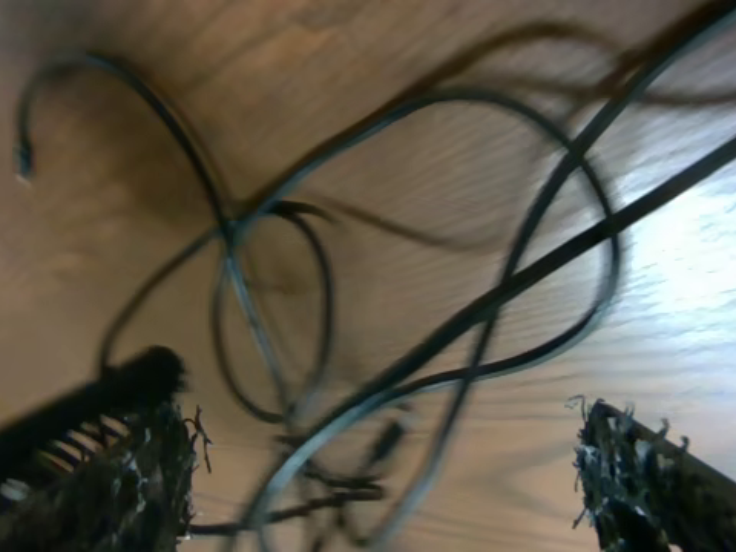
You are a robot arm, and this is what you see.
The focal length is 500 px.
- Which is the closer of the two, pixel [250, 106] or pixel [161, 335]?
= pixel [250, 106]
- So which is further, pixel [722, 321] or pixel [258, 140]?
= pixel [258, 140]
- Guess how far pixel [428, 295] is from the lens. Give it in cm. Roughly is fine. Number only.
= 21
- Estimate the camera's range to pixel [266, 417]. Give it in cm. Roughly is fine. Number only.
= 33
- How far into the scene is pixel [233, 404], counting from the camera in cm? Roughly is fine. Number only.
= 35
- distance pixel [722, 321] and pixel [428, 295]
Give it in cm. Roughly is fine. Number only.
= 10
